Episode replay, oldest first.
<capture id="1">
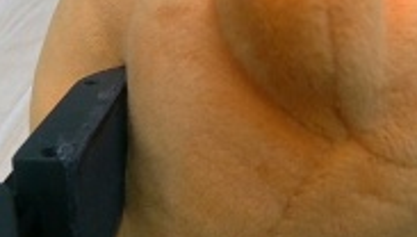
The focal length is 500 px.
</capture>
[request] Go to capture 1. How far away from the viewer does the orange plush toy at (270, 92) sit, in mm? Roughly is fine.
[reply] 74 mm.
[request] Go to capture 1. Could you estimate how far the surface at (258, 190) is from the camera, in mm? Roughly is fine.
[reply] 76 mm.
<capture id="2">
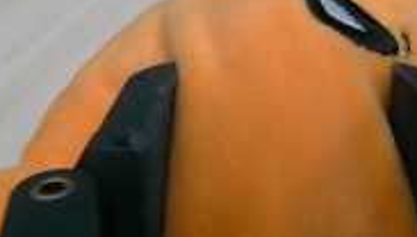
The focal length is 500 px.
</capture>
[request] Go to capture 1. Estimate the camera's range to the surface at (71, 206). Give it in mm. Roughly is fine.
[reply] 68 mm.
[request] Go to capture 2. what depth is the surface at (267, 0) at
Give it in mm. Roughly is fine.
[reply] 94 mm.
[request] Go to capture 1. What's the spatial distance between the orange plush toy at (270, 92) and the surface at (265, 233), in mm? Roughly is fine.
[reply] 21 mm.
